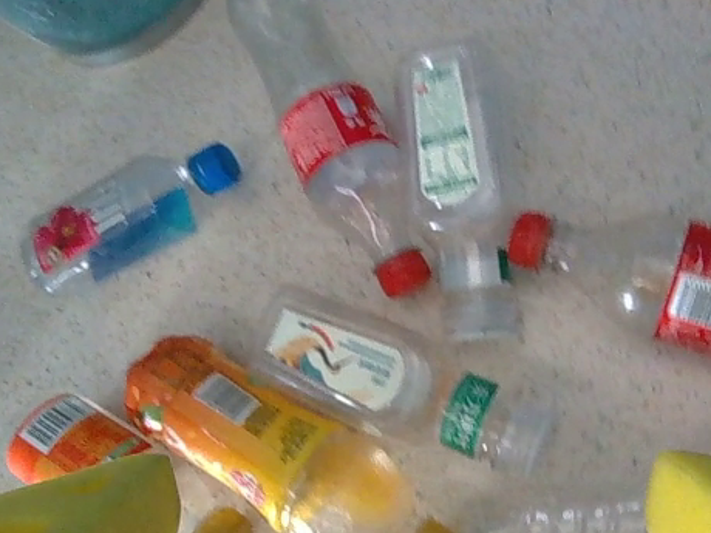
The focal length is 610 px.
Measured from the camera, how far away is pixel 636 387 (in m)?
0.309

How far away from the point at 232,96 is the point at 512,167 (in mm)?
224

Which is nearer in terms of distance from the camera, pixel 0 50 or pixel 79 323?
pixel 79 323

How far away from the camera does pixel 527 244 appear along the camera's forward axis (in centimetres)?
30.6

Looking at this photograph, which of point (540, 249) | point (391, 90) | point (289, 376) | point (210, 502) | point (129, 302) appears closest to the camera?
point (540, 249)

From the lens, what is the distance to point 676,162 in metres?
0.329

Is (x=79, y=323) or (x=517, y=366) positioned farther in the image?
(x=79, y=323)

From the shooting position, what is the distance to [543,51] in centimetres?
37.7

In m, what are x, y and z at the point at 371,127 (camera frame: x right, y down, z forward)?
(0.010, -0.082, 0.357)

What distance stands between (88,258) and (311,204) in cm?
16.5

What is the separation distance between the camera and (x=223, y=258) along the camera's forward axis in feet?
1.406

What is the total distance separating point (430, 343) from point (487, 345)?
0.034m

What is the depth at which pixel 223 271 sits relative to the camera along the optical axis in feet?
1.397

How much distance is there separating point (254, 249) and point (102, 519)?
0.351 metres

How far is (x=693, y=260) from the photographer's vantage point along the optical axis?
257mm

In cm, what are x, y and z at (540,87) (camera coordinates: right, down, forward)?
(11.6, -11.3, 37.2)

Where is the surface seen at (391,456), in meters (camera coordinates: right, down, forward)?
(0.021, 0.108, 0.346)

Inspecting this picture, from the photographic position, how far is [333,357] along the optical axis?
0.314 meters

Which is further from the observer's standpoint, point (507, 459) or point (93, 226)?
point (93, 226)

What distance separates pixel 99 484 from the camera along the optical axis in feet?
0.268

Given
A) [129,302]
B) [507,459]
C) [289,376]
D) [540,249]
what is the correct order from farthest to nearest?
[129,302]
[289,376]
[540,249]
[507,459]

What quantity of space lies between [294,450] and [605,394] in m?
0.165

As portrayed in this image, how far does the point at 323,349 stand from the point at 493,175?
12.6 centimetres
